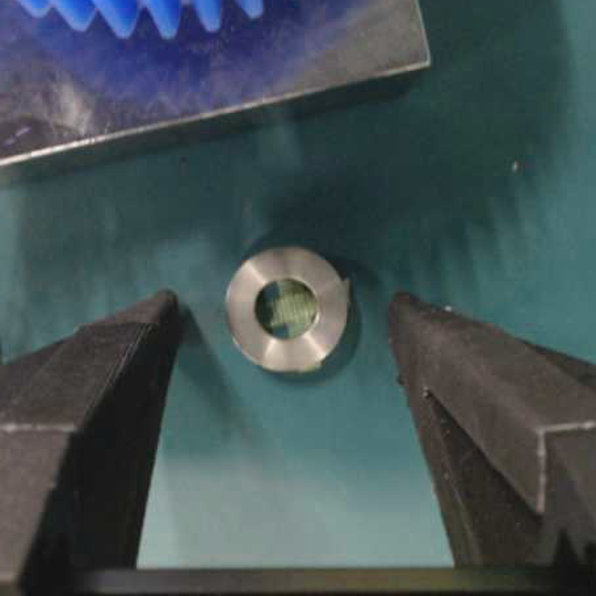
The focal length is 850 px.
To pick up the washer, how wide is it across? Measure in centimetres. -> 2.4 centimeters
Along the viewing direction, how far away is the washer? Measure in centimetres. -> 17.5 centimeters
